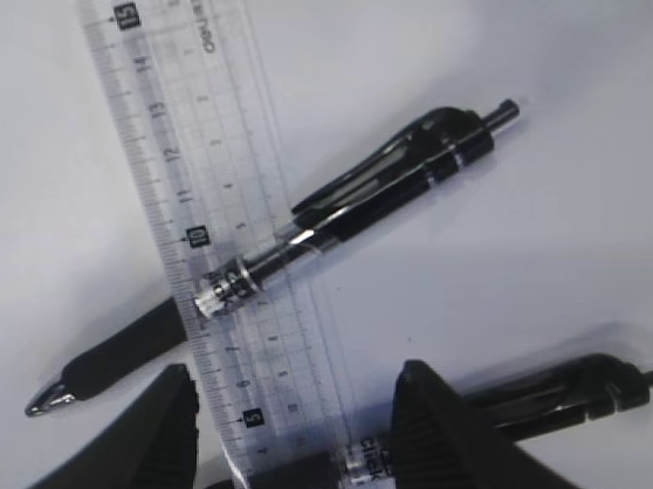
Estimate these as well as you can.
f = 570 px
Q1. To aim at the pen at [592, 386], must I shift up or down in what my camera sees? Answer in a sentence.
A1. In my own camera frame, to point at the pen at [592, 386] I have to go down.

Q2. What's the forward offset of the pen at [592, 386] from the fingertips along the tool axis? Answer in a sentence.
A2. Only counting the approach direction, the pen at [592, 386] is forward of the fingertip plane by 2.3 cm.

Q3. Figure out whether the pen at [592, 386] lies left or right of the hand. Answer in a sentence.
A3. Relative to the gripper, the pen at [592, 386] is on the right.

